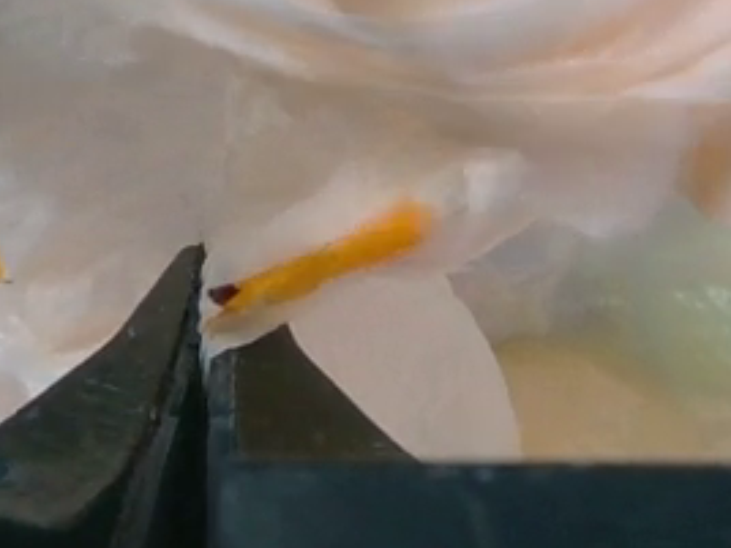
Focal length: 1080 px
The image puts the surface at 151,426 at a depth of 8.7 cm.
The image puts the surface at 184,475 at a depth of 7.6 cm.
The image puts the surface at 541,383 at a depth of 29.9 cm.
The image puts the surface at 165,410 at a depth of 9.1 cm.
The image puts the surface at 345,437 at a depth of 8.6 cm.
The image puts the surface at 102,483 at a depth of 7.1 cm.
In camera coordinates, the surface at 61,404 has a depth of 9.1 cm.
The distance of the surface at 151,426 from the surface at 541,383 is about 22.2 cm.
